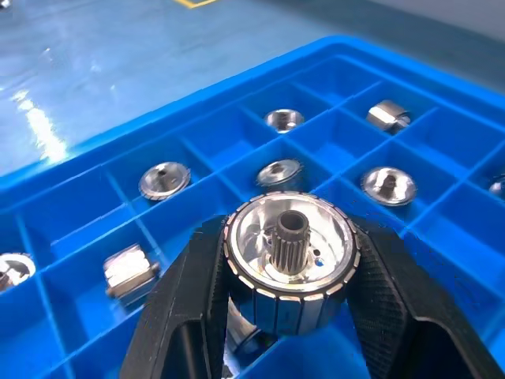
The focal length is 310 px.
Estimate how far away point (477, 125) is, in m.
0.206
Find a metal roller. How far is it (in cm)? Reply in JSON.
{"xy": [290, 253], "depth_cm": 7.3}
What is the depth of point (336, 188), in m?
0.196
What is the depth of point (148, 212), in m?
0.176
